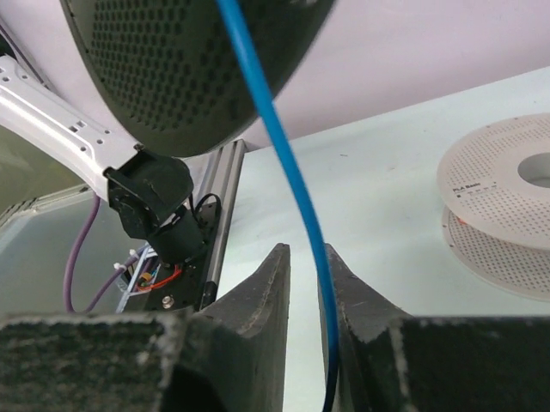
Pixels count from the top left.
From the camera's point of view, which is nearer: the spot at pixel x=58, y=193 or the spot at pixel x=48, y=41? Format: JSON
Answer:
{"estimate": "spot at pixel x=48, y=41"}
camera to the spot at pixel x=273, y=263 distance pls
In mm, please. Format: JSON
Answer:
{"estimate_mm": 115}
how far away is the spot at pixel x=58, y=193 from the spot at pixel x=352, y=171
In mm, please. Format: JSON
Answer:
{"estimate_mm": 684}
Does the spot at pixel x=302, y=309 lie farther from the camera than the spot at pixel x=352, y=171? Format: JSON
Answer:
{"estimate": false}
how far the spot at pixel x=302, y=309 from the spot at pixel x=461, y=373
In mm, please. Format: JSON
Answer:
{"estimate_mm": 356}
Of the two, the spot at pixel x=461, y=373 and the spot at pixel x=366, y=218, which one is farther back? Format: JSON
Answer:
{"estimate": "spot at pixel x=366, y=218"}
